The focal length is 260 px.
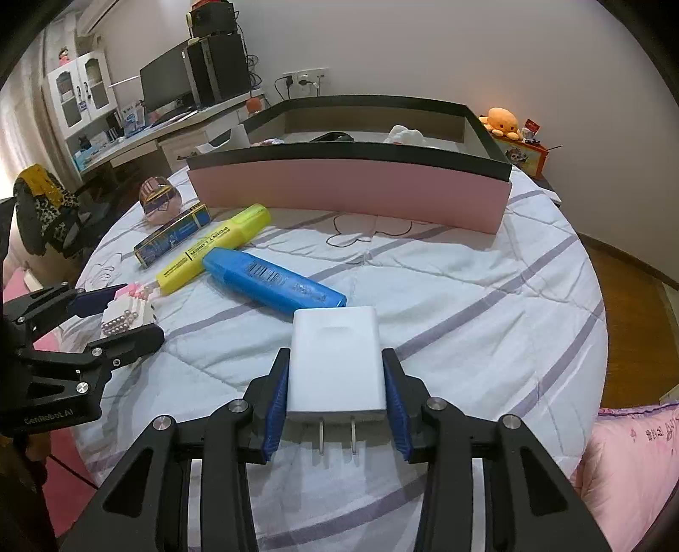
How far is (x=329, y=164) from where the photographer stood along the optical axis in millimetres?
171

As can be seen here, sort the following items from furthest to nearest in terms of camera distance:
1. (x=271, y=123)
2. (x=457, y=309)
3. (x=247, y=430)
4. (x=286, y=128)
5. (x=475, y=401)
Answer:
(x=286, y=128)
(x=271, y=123)
(x=457, y=309)
(x=475, y=401)
(x=247, y=430)

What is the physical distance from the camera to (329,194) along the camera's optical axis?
0.191 metres

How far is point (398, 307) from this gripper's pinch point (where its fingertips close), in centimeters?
4.3

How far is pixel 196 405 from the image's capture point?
0.354 ft

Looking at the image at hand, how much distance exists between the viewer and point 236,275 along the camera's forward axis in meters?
0.147

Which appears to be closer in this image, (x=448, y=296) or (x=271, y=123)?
(x=448, y=296)

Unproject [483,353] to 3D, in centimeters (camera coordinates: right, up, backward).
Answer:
(7.4, -3.1, -11.1)

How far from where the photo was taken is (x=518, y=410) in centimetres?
8.9

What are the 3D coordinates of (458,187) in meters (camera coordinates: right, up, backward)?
(0.084, 0.070, -0.153)

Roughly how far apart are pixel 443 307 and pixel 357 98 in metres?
0.333

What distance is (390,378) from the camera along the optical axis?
0.091 metres

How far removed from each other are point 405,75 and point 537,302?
1.246 meters

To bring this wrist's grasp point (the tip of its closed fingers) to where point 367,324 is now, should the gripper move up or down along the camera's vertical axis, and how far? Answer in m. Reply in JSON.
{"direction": "up", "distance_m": 0.022}

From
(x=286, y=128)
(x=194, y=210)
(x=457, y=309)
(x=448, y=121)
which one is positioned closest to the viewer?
(x=457, y=309)

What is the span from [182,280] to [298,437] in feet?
0.440

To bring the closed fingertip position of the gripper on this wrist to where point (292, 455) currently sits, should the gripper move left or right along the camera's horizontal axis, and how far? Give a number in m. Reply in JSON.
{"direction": "left", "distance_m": 0.019}

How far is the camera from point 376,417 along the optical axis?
0.300 feet

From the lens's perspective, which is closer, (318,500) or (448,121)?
(318,500)

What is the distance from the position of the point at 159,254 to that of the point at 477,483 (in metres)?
0.268

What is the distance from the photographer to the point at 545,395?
3.50 inches

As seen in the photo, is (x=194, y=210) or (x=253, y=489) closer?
(x=253, y=489)

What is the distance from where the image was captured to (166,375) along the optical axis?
0.119 meters

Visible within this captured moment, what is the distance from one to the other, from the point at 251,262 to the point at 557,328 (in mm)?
190

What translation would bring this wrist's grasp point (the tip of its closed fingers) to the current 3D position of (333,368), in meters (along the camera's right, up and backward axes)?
(-0.001, 0.006, 0.030)

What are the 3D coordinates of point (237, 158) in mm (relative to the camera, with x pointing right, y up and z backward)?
(-80, 110, -186)

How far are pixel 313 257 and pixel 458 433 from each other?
0.442ft
